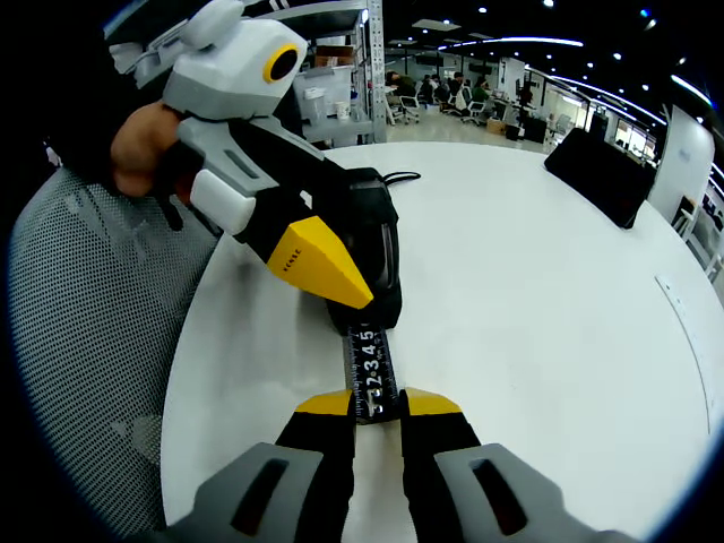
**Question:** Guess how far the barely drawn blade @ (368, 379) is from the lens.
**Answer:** ~12 centimeters.

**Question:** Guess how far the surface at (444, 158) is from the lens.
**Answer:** ~37 centimeters.

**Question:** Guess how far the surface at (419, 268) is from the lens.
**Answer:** ~19 centimeters.

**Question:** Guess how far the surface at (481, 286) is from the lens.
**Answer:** ~17 centimeters.

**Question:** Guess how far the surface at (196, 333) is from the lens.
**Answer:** ~15 centimeters.

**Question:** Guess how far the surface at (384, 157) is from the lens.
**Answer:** ~37 centimeters.

